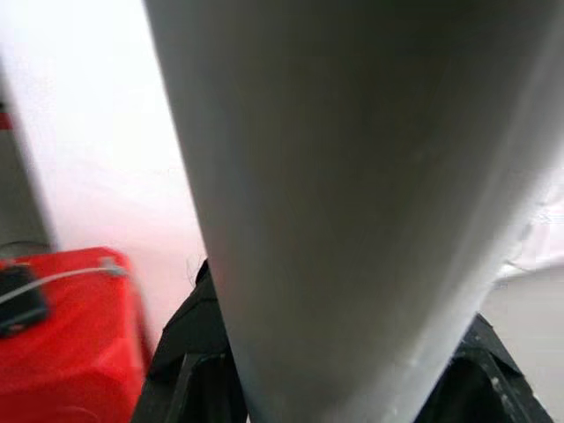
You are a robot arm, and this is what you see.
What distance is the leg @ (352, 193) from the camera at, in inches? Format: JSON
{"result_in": 2.1}

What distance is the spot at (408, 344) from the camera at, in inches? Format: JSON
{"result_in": 2.6}

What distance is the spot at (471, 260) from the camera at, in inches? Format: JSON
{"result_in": 2.4}

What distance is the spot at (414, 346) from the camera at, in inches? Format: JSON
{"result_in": 2.7}

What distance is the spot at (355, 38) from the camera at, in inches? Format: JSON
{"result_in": 1.9}

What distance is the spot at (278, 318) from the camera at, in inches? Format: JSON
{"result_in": 2.6}

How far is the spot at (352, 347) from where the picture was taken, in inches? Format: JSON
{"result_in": 2.6}

